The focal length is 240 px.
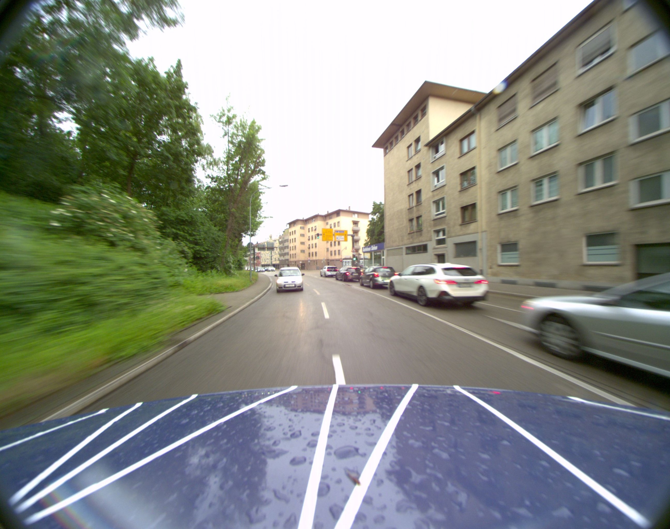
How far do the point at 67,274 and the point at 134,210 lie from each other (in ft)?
24.9

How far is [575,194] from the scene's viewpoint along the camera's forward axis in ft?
38.1

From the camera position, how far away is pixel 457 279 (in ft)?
23.9

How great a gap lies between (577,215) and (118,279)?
59.7 feet

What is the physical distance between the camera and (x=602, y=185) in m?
11.6

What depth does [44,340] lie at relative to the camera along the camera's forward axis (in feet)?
12.0

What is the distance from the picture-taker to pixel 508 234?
15.2m

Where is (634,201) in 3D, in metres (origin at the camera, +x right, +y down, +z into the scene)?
(12.25, -2.70, 9.66)

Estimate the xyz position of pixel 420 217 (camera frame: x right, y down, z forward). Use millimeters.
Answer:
(8849, -5202, 24831)

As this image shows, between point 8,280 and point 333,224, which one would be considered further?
point 333,224

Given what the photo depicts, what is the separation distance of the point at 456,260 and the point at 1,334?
22248mm

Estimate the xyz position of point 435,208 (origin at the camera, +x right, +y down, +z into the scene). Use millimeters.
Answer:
(9459, -5570, 22465)

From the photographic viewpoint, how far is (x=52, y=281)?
13.7 feet

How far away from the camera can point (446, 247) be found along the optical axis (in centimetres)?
2079

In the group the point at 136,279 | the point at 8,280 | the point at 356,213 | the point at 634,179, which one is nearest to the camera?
the point at 8,280

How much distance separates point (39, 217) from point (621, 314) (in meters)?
15.6

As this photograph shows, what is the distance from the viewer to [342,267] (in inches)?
2650

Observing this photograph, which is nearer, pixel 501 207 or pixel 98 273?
pixel 98 273

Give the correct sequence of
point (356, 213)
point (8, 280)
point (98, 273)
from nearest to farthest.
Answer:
1. point (8, 280)
2. point (98, 273)
3. point (356, 213)

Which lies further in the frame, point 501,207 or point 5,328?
point 501,207

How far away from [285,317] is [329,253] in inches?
2708

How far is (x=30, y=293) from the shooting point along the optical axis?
3.83 m

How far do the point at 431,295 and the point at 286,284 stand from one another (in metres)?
8.99
